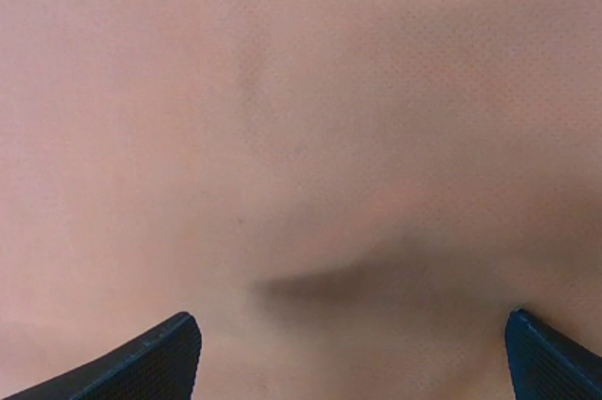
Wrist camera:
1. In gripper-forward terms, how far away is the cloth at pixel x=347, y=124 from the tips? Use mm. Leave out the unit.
37
